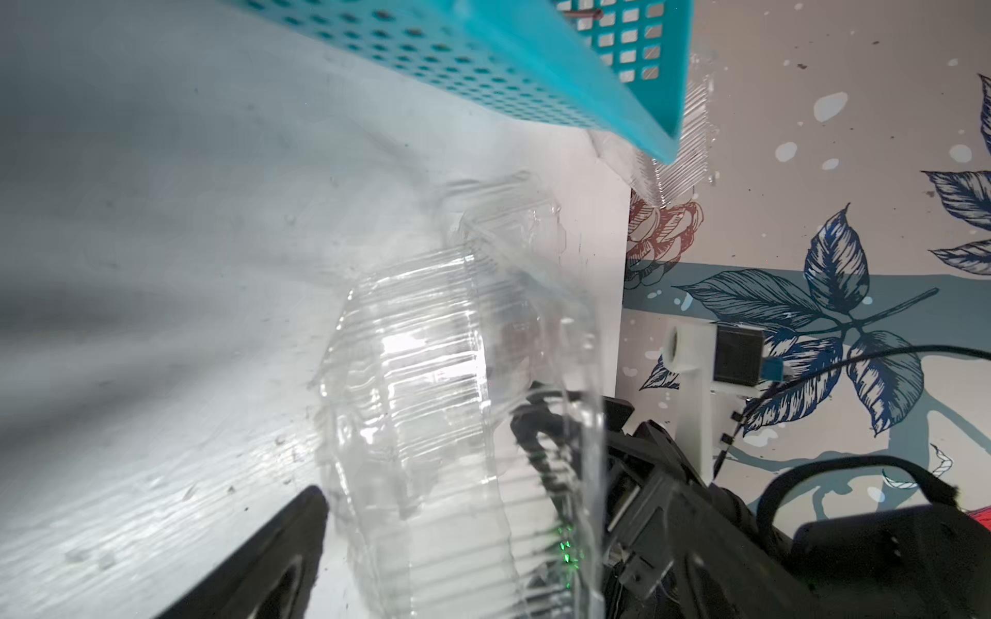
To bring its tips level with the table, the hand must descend 3.6 in.
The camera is 5.4 in above the table.
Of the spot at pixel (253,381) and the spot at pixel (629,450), the spot at pixel (253,381) is lower.
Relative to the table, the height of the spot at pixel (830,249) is 10.0 in.
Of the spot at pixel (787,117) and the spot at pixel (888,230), the spot at pixel (787,117) is lower.
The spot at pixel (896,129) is 11.5 in above the table.
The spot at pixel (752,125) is 5.9 in above the table.
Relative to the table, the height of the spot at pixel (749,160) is 5.9 in.
